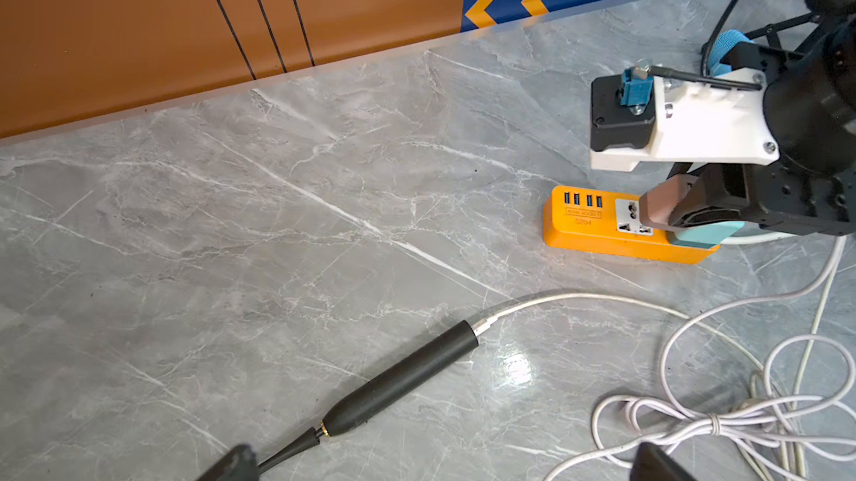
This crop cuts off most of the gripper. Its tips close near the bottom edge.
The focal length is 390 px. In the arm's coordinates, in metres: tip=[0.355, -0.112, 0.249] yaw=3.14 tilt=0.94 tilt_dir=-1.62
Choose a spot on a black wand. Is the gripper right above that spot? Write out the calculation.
Black wand: pixel (403, 379)
Where the gripper would land: (431, 457)
Offset right in the picture ≈ -0.023 m
Offset up in the picture ≈ 0.053 m
Picture right, in the arm's axes = (cos(yaw), sin(yaw)) = (cos(3.14), sin(3.14)) = (-1.000, 0.002)
Picture up, in the arm's axes = (-sin(yaw), cos(yaw)) = (-0.002, -1.000)
Move = offset right × picture right + offset up × picture up = -0.023 × (-1.000, 0.002) + 0.053 × (-0.002, -1.000) = (0.023, -0.053) m
New position = tip + move = (0.355, -0.112) + (0.023, -0.053) = (0.378, -0.165) m
Distance to move = √(0.023² + (-0.053)²) = 0.058 m
Lined up (within 0.02 m)? 0.058 ≥ 0.02, so no
